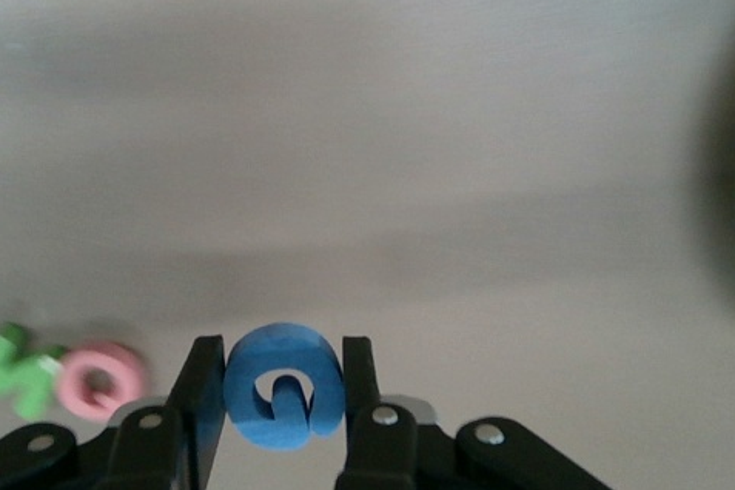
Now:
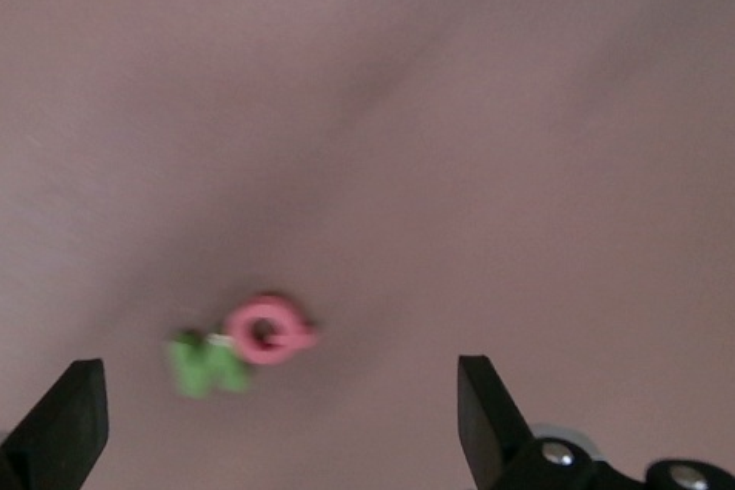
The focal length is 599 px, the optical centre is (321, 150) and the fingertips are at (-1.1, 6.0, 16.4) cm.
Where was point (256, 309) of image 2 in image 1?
[108, 361]
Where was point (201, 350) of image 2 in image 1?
[20, 359]
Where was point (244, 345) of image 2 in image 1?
[68, 385]
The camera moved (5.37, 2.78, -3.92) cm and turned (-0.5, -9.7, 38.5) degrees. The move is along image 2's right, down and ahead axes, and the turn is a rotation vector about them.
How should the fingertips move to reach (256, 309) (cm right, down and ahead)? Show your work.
In image 1: (108, 361)
Lens distortion: small
Corrected for the turn = (108, 361) rotated by (0.5, 9.7, -38.5) degrees = (378, 403)
Parallax in x = 378 − 256 = 122 px
Pixels from centre = 378 − 321 = 57 px
Depth = (focal length × move right − pixels from centre × move ahead) / parallax = (599 × 5.37 − 57 × (-3.92)) / 122 = (3216.63 − (-223.44)) / 122 = 3440.07 / 122 = 28.2 cm
Right of the camera = (x − centre x) × depth / focal length = (256 − 321) × 28.2 / 599 = -3.1 cm
Down from the camera = (y − centre y) × depth / focal length = (309 − 150) × 28.2 / 599 = 7.5 cm
Offset = (right, down, depth) − fingertips = (-3.1, 7.5, 28.2) − (-1.1, 6.0, 16.4) = (-2.0, 1.5, 11.8) cm
Is that point where the fingertips would close? no
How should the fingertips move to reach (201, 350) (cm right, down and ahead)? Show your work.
In image 1: (20, 359)
Lens distortion: small
Corrected for the turn = (20, 359) rotated by (0.5, 9.7, -38.5) degrees = (311, 448)
Parallax in x = 311 − 201 = 110 px
Pixels from centre = 311 − 321 = -10 px
Depth = (focal length × move right − pixels from centre × move ahead) / parallax = (599 × 5.37 − (-10) × (-3.92)) / 110 = (3216.63 − 39.2) / 110 = 3177.43 / 110 = 28.9 cm
Right of the camera = (x − centre x) × depth / focal length = (201 − 321) × 28.9 / 599 = -5.8 cm
Down from the camera = (y − centre y) × depth / focal length = (350 − 150) × 28.9 / 599 = 9.6 cm
Offset = (right, down, depth) − fingertips = (-5.8, 9.6, 28.9) − (-1.1, 6.0, 16.4) = (-4.7, 3.6, 12.5) cm
Is that point where the fingertips would close? no
